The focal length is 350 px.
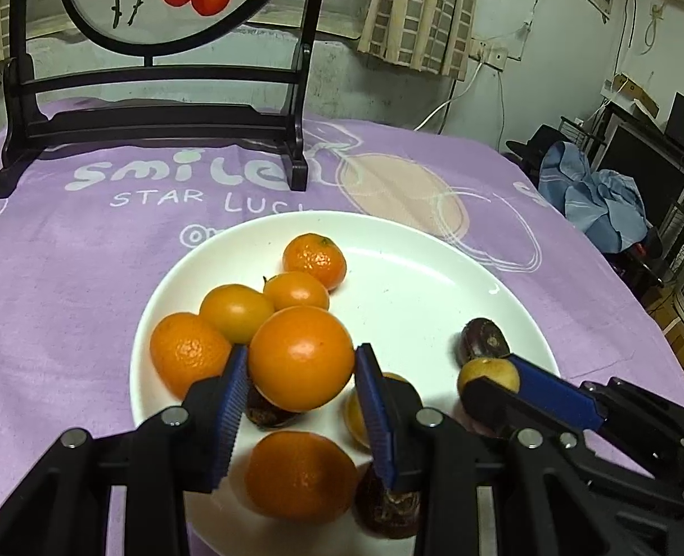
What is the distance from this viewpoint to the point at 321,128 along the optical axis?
0.47 meters

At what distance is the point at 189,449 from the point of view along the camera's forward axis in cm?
6.8

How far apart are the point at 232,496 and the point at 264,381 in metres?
0.07

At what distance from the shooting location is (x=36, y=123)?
0.26 m

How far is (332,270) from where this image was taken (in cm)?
22.3

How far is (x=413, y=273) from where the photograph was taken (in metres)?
0.27

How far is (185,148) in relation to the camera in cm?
35.3

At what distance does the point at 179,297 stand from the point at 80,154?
29.8 centimetres

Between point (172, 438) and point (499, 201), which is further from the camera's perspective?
point (499, 201)

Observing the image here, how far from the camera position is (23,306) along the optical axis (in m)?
0.16

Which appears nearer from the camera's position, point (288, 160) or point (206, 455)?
point (206, 455)

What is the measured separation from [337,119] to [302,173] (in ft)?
0.69

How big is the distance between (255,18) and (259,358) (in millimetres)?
975

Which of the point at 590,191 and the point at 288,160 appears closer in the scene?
the point at 288,160

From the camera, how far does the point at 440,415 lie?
8.1 centimetres

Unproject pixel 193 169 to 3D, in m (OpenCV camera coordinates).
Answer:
(-0.152, -0.112, 0.321)

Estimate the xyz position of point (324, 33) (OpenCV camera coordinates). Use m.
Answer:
(-0.030, -0.689, 0.802)
